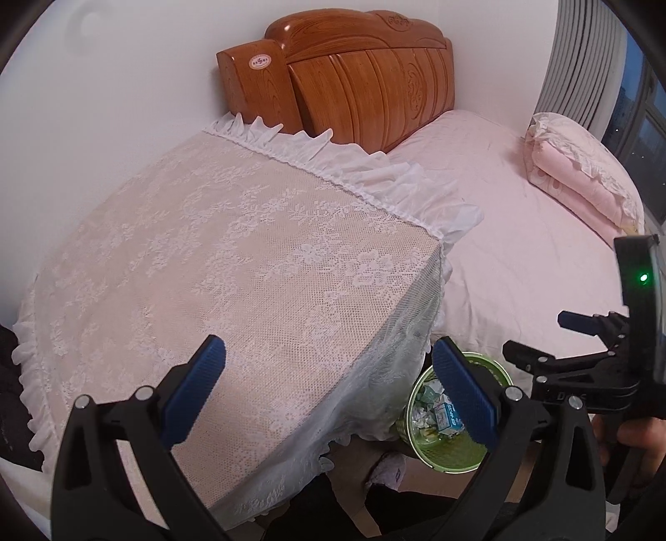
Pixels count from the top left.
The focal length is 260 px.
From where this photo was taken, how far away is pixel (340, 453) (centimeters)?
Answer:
78.3 centimetres
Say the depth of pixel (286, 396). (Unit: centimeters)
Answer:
19.3 centimetres
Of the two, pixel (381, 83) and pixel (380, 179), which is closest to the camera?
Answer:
Pixel (380, 179)
